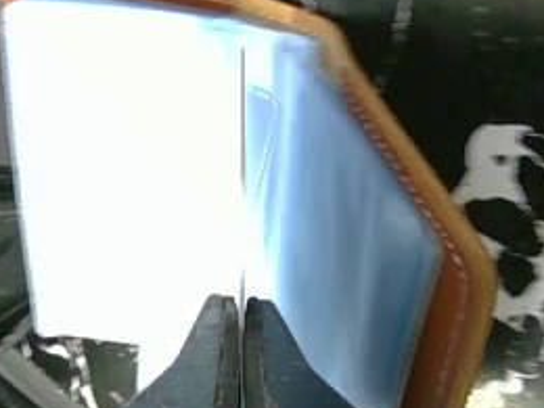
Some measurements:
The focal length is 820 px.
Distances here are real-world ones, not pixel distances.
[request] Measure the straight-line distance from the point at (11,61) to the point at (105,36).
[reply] ~24 mm
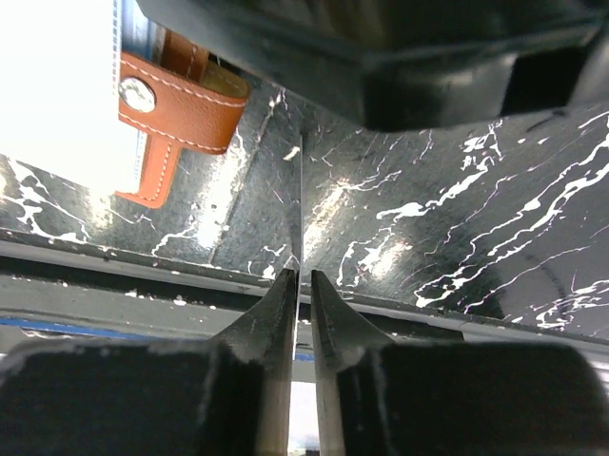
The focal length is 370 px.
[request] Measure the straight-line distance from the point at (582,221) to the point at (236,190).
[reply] ~169 mm
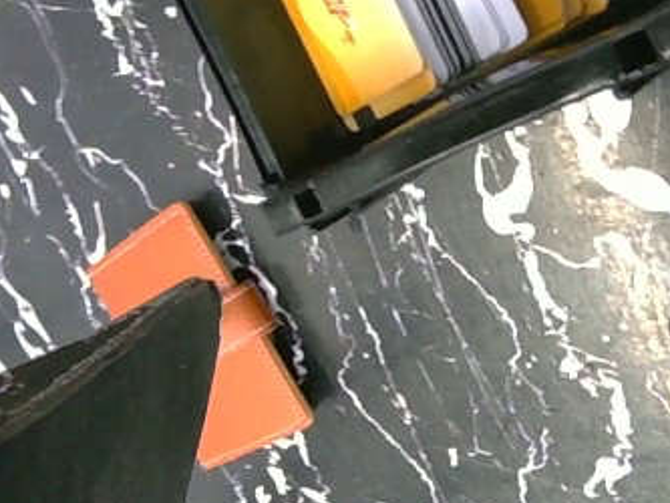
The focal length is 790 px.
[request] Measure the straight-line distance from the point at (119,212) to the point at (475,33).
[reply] ~209 mm
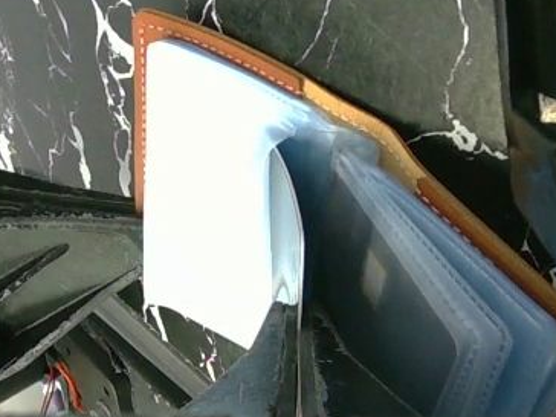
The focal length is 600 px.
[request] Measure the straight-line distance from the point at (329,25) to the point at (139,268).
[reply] ~108 mm
